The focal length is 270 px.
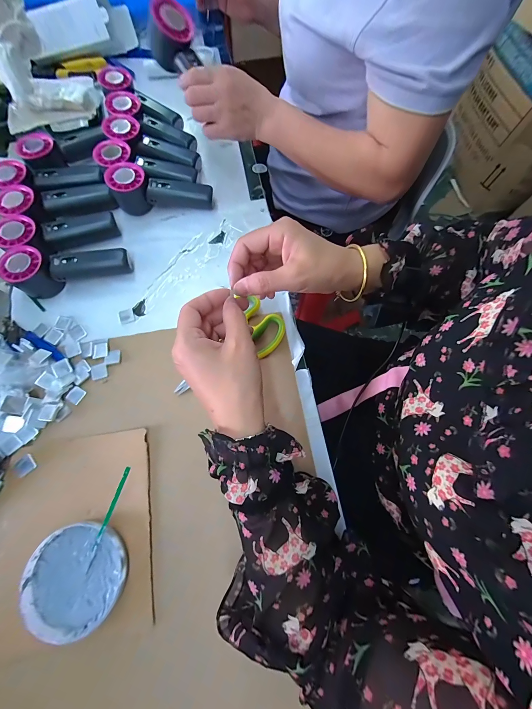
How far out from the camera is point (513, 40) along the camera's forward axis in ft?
3.327

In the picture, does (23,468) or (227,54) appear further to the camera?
(227,54)

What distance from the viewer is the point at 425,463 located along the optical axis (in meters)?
0.217

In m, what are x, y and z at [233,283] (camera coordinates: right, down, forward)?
(-0.034, -0.075, 0.285)

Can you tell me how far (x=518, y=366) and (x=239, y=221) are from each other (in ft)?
1.376

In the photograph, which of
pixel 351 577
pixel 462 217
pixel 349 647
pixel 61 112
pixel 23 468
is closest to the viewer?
pixel 349 647

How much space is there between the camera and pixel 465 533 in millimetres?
181

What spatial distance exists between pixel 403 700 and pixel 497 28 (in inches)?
23.10

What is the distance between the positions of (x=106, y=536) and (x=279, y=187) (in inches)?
26.88

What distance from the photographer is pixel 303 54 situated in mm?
395

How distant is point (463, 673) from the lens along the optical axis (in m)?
0.159

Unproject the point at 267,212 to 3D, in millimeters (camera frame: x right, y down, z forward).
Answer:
(3, -240, 459)

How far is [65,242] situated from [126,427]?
0.301 m

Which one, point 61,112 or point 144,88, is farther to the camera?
point 144,88

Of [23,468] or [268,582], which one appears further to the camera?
[23,468]

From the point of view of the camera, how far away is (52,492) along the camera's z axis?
32.5 cm

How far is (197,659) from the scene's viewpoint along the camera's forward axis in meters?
0.333

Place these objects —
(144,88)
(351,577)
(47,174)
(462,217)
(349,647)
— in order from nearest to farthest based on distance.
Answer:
(349,647), (351,577), (47,174), (144,88), (462,217)

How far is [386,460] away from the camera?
1.132 ft

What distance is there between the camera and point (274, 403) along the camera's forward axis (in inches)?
14.28

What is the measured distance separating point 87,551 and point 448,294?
1.706 feet

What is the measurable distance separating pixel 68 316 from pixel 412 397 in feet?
1.505

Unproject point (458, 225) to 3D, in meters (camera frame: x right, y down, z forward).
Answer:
(0.231, -0.154, 0.326)
